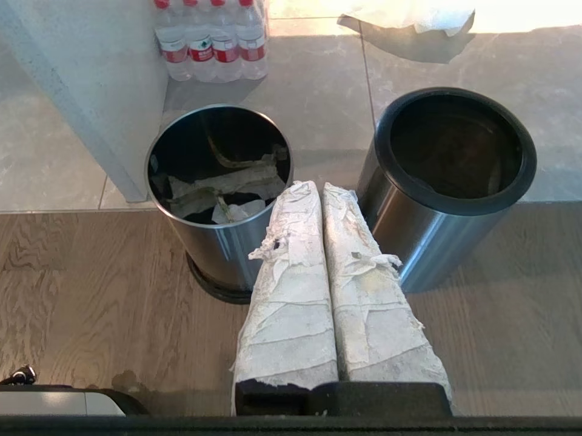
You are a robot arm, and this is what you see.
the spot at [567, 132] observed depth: 924 mm
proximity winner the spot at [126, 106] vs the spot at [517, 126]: the spot at [517, 126]
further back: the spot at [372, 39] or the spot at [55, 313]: the spot at [372, 39]
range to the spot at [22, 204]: 838 mm
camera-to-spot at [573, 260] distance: 785 mm
